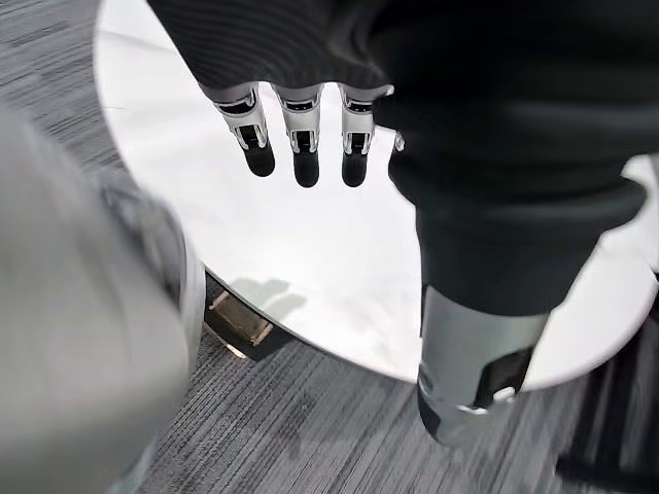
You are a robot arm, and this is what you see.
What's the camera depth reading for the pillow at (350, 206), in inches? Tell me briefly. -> I can't find the pillow in this picture.
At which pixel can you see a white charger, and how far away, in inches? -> I don't see the white charger anywhere in the frame.
Is there a white marble round table in view? -> Yes
